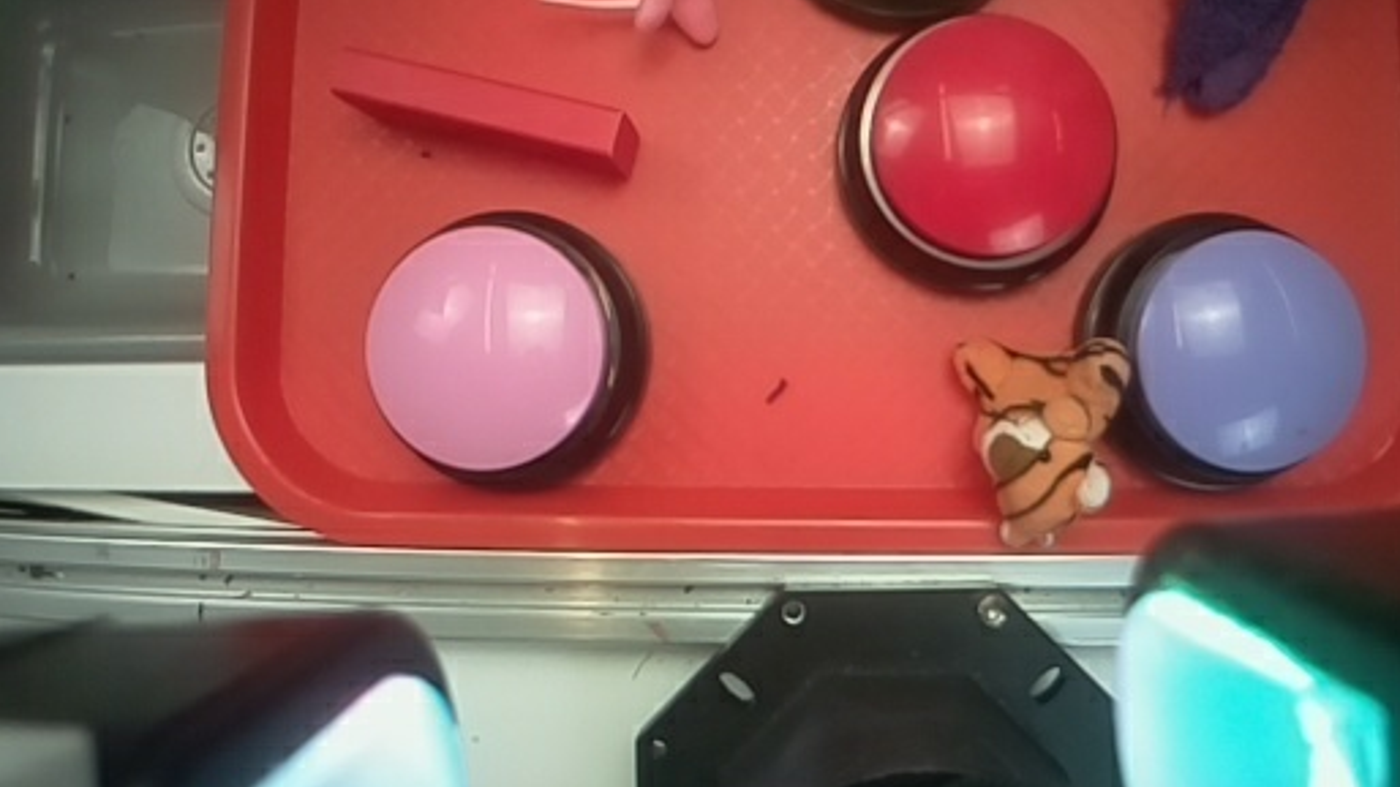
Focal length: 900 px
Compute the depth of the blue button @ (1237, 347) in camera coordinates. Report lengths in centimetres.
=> 26.7
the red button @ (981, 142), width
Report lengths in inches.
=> 3.1
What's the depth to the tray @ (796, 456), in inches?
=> 11.4
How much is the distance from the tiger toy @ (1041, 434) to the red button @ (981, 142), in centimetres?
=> 8.8
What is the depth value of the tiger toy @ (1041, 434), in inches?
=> 10.5
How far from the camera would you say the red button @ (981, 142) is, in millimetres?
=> 266
